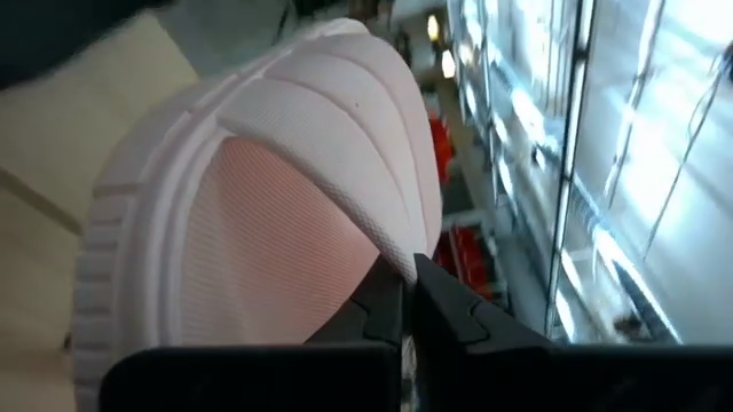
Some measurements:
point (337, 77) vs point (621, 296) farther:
Point (621, 296).
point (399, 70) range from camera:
0.14 metres.
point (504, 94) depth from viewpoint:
4.69 metres.
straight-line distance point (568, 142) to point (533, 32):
1.60 metres.
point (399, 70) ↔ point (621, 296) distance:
4.58 metres.
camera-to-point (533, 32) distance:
4.06 metres.
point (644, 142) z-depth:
3.31 metres.
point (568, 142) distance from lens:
3.24 metres.
